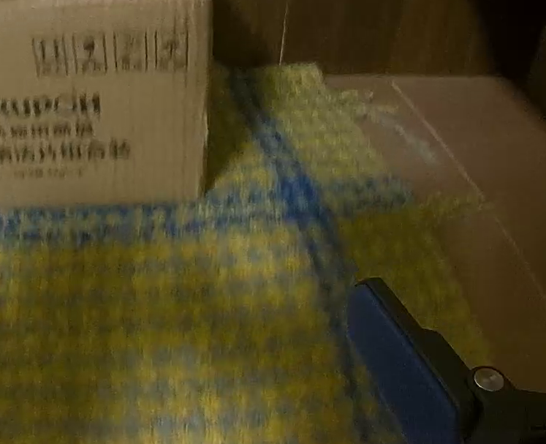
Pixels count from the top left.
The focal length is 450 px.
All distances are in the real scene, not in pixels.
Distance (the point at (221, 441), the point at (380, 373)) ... 14.3 cm.
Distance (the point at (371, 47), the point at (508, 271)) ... 27.9 cm.
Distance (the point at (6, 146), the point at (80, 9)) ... 10.2 cm.
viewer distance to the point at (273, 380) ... 23.4 cm.
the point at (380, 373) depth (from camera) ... 9.5 cm.
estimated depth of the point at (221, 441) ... 20.7 cm.
